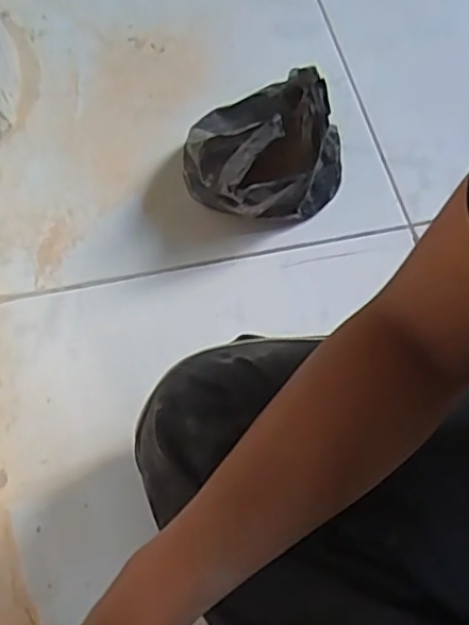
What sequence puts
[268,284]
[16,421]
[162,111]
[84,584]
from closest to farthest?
[84,584], [16,421], [268,284], [162,111]

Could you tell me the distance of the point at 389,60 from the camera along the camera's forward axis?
2.910 feet

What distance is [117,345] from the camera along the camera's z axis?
0.68 metres

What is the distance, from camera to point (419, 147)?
781 mm

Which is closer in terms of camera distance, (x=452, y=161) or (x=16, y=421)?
(x=16, y=421)

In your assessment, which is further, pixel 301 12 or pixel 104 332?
pixel 301 12

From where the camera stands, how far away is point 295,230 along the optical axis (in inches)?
29.01

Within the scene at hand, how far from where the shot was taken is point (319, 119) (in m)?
0.61

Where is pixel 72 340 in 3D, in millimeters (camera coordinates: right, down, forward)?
(-169, 29, 676)

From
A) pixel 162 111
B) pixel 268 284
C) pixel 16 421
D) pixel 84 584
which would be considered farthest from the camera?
pixel 162 111

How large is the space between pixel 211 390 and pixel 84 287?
0.30 m

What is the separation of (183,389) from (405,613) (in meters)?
0.21

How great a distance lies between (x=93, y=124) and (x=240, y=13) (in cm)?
25.9

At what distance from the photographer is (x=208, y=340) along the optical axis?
0.69 meters

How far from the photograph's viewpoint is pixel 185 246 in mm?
730

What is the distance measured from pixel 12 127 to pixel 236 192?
32.6 cm

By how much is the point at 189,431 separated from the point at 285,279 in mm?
305

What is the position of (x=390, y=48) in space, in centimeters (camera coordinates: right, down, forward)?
(21.5, -36.4, 90.3)

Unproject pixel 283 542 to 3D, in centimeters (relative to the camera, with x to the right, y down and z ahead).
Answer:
(3.0, 13.9, 39.2)

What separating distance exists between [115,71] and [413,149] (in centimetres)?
38.5

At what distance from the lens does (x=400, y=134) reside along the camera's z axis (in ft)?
2.58

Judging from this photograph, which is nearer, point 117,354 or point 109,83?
point 117,354

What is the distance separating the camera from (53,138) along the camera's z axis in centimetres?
78.3
